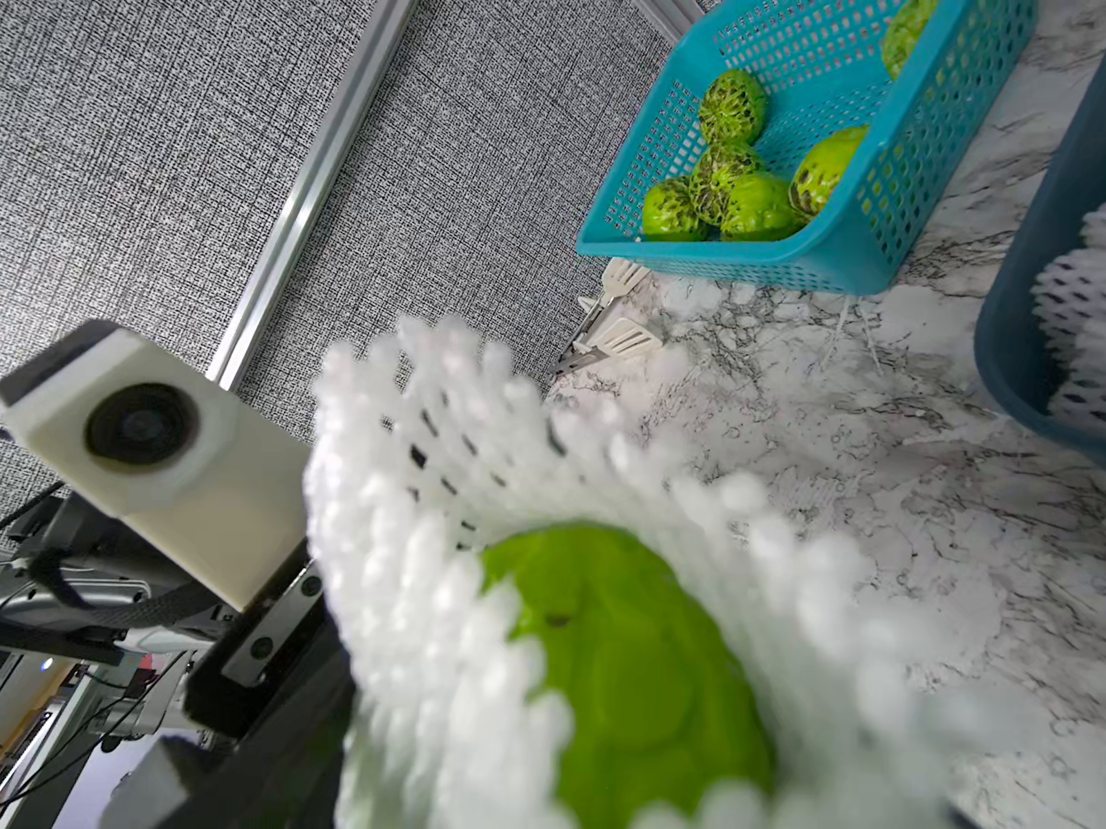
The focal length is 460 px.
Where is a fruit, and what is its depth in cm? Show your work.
Position in the image: (734, 105)
Edges: (699, 108), (767, 105)
Size in pixels = sqrt((767 - 699)^2 + (108 - 105)^2) = 68 px
True size ≈ 6.9 cm
Depth = focal length * true size / size in pixels = 460 * 6.9 / 68 = 46.7 cm
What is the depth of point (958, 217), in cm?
29.9
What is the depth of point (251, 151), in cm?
58.1
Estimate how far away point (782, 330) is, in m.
0.386
